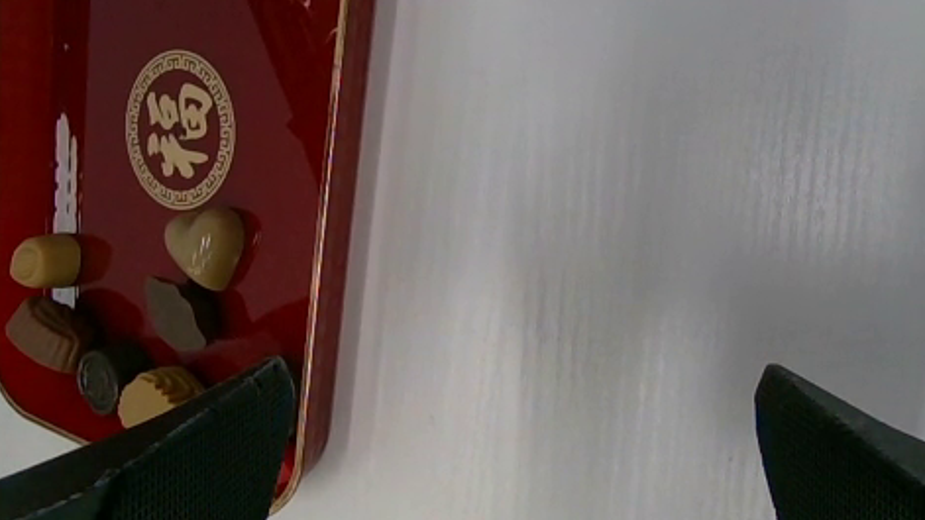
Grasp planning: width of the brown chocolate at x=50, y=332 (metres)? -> about 0.031 m
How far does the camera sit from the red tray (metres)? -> about 0.278 m
